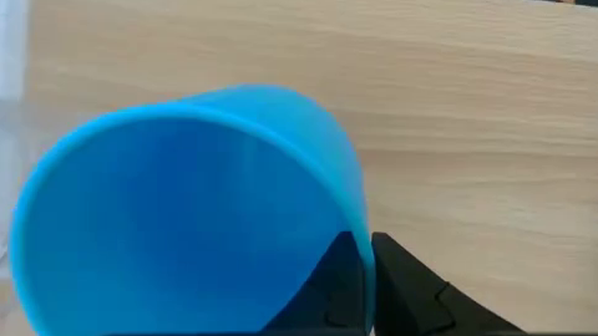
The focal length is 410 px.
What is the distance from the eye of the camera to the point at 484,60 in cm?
21.0

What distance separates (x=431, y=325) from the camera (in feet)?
0.195

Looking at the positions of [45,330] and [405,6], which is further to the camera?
[405,6]

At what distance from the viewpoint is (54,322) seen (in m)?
0.105

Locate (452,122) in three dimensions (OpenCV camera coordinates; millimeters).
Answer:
(83, -24, 213)

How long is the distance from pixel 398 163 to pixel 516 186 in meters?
0.065

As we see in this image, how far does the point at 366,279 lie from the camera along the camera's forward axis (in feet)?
0.269

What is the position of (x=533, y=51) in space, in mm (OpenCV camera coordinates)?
(125, -62, 207)

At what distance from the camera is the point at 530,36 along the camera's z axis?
0.207 meters

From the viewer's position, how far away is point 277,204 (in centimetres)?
16.1

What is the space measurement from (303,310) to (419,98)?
0.175m

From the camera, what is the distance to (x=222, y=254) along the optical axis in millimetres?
154

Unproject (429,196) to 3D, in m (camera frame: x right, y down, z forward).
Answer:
(0.072, 0.015, 0.218)

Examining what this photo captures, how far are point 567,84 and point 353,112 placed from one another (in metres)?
0.115

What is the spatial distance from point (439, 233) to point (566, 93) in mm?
100

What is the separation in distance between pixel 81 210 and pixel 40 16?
18.3cm

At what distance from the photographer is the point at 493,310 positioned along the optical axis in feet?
0.709

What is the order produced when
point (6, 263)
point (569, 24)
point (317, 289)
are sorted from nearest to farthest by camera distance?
1. point (317, 289)
2. point (569, 24)
3. point (6, 263)

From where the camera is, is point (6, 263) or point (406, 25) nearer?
point (406, 25)

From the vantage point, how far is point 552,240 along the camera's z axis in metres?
0.208

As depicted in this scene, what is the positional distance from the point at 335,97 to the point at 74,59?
0.496 feet

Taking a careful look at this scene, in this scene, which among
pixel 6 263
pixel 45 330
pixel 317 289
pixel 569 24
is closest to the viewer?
pixel 317 289

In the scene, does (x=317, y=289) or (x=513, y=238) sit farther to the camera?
(x=513, y=238)
